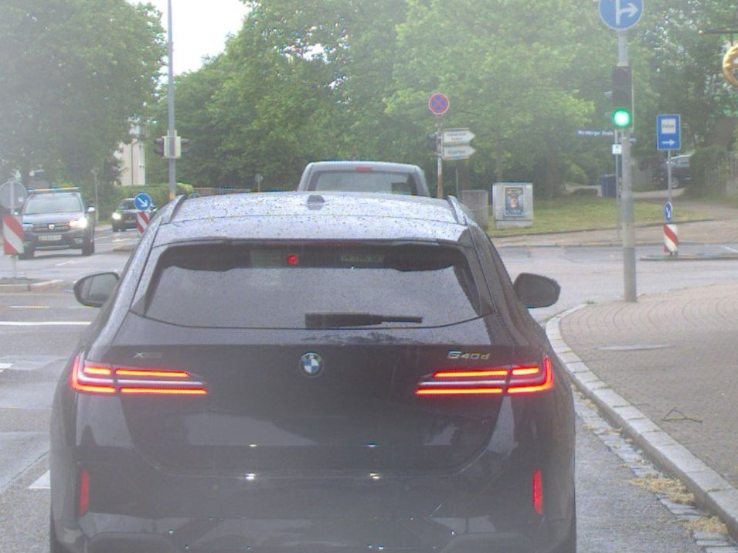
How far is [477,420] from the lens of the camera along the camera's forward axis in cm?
867

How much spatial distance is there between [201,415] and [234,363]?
209mm

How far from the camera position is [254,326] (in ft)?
28.6

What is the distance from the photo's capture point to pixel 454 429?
868 cm

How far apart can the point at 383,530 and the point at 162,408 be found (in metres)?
0.82

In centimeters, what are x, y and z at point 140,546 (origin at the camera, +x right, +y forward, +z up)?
(-74, 862, -87)

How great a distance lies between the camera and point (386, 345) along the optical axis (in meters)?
8.68

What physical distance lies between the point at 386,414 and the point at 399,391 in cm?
9

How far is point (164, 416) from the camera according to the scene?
8632 mm

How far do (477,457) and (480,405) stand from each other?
0.57ft

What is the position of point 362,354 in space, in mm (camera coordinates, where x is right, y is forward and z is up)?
(-19, 8677, -254)

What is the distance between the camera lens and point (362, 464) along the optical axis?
8.67 m

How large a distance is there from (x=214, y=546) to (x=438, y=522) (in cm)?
74

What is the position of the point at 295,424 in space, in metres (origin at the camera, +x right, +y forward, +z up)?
(-0.24, 8.61, -0.48)

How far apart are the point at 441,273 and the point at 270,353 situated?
2.03 feet

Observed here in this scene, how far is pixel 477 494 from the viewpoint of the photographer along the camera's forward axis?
28.4 ft

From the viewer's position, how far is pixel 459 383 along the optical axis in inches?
342

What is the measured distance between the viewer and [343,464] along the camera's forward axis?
8.65 metres
